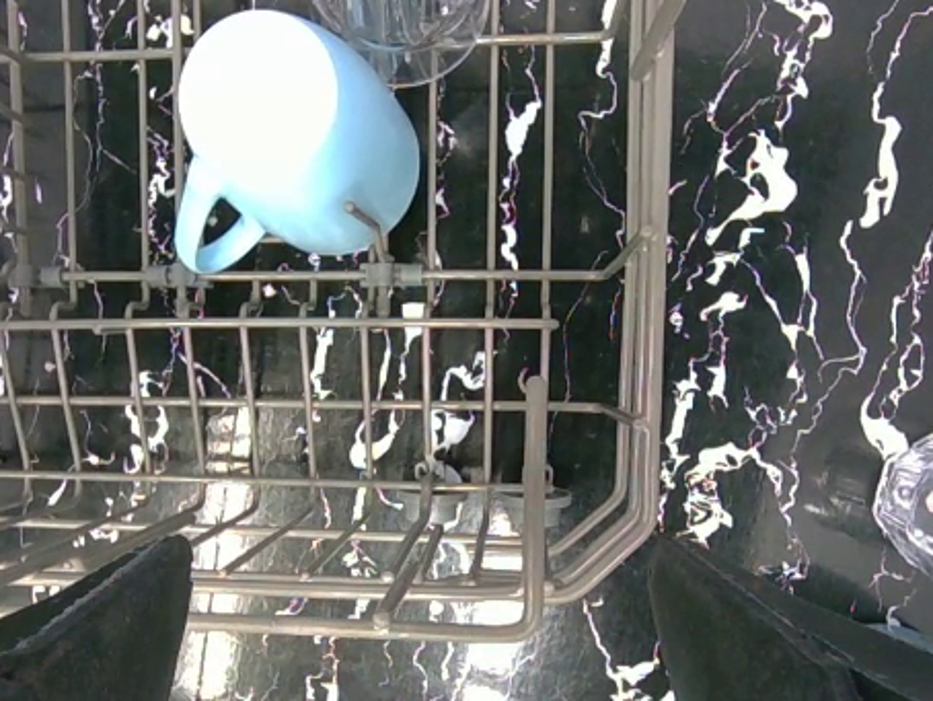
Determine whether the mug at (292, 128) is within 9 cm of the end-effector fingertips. no
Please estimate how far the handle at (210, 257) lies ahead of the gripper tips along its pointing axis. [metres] 0.229 m.
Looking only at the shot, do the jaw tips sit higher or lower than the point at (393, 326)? In the shot, the jaw tips appear lower than the point at (393, 326).
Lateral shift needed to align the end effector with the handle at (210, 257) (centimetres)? My estimate is 9.8 cm to the left.
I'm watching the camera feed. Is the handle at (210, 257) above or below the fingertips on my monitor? In the frame, the handle at (210, 257) is above the fingertips.
